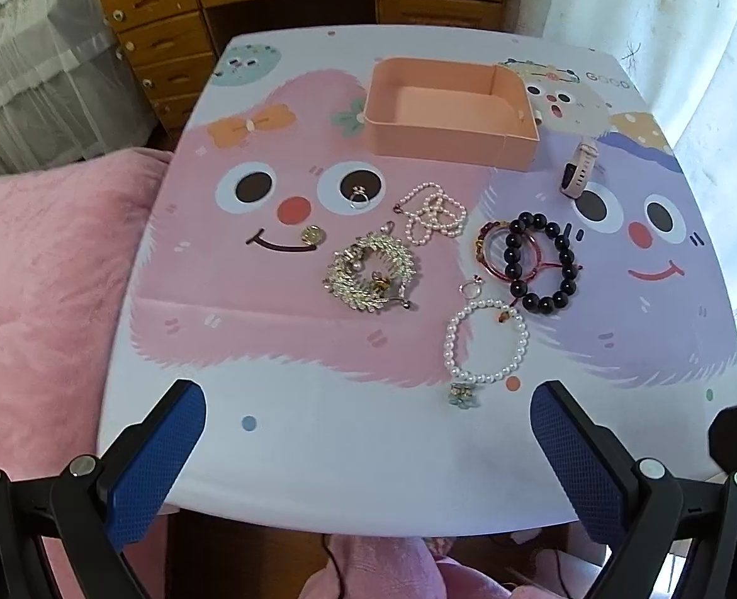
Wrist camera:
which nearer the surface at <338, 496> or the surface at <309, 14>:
The surface at <338, 496>.
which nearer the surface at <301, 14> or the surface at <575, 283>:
The surface at <575, 283>.
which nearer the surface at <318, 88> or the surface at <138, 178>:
The surface at <318, 88>.
